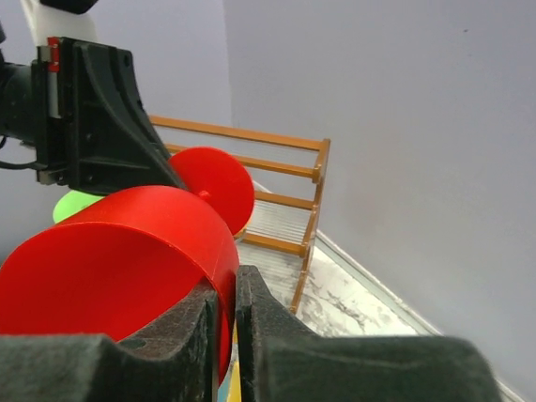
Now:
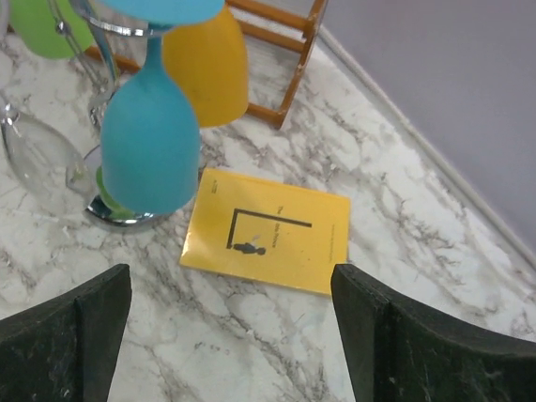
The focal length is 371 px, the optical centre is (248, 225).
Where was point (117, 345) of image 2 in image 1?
on the gripper
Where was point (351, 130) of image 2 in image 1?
[353, 314]
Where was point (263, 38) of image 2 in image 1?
[273, 247]
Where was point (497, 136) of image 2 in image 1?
[473, 312]
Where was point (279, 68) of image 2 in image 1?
[288, 269]
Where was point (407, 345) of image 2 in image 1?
on the gripper
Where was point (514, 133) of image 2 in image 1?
[485, 309]
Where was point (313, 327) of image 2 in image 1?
out of view
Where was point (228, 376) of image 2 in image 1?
out of view
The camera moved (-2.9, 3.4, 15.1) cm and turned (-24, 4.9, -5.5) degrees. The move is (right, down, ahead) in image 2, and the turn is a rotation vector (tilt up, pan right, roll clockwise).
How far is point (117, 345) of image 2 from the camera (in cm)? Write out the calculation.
Match in image 1: it moves with the camera, so can't triangulate
Depth: about 13.4 cm
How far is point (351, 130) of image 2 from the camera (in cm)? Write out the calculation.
Match in image 1: (353, 314)
Lens distortion: small
With the camera's turn undone = (353, 314) rotated by (24, -4.9, 5.5) degrees = (316, 164)
Disparity in x = 316 - 351 = -35 px
Pixels from centre = 316 - 248 = 68 px
Depth = (focal length * move right - pixels from centre * move ahead) / disparity = (371 * (-2.9) - 68 * 15.1) / (-35) = (-1075.9 - 1026.8) / (-35) = -2102.7 / (-35) = 60.1 cm
